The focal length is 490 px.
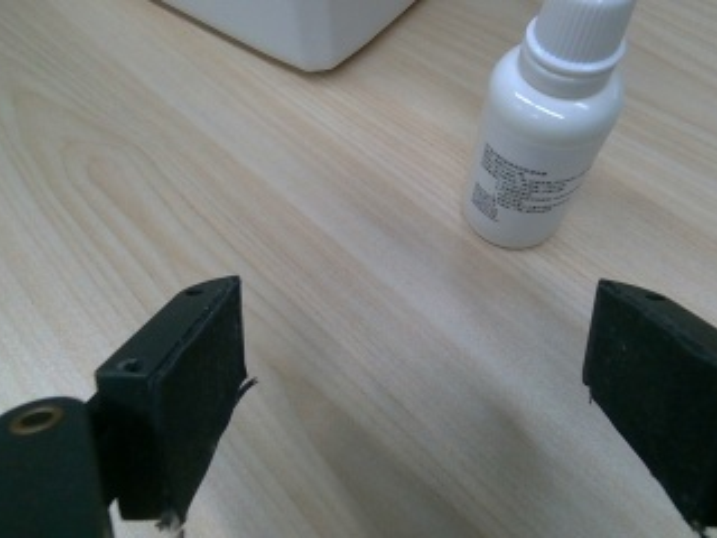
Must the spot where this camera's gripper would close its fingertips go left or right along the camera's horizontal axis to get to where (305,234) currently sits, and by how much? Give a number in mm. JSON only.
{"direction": "left", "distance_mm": 27}

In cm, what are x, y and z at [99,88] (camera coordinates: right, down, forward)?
(-10.0, -7.0, 18.8)

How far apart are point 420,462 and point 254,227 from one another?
8.5 centimetres

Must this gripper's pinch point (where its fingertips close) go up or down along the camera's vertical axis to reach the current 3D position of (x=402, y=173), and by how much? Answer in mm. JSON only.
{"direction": "up", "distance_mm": 38}

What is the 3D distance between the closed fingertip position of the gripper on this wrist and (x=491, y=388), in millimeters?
39

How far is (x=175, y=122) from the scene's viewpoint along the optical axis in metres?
0.178

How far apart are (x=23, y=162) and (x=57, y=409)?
0.479ft

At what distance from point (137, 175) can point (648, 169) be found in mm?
173

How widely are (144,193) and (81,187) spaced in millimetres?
23

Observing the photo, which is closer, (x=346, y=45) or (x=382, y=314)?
(x=382, y=314)

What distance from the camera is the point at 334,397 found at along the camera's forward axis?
0.129 m

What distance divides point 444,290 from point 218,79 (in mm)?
121

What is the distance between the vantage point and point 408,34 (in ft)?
0.648

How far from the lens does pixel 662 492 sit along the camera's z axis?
115 millimetres

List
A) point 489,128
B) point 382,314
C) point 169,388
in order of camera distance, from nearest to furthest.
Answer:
point 169,388, point 489,128, point 382,314

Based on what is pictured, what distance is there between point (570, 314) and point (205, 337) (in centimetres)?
10.4

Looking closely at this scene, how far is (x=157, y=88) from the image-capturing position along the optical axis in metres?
0.187

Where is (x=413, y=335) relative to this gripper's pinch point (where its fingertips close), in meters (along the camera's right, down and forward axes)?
(0.005, 0.012, 0.024)

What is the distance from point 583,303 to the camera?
0.139 meters

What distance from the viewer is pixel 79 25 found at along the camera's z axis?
0.676 ft

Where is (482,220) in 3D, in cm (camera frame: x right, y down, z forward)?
(3.7, -1.4, 14.3)

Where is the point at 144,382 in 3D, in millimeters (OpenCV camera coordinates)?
(-27, 14, 62)

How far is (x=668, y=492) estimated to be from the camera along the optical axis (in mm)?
72

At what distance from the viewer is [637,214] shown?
0.153 metres

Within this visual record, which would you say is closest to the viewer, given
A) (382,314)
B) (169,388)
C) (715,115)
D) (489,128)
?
(169,388)

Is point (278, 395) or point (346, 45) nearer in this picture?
point (278, 395)

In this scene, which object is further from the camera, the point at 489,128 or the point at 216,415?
the point at 489,128
